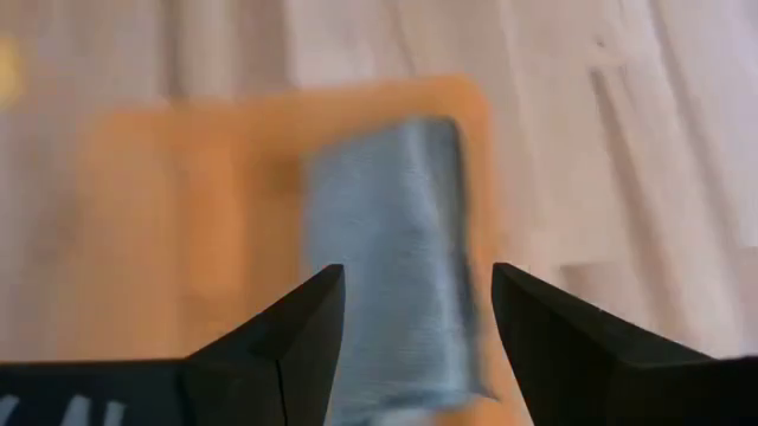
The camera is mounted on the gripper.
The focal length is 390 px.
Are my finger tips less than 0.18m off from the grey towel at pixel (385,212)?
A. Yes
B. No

A

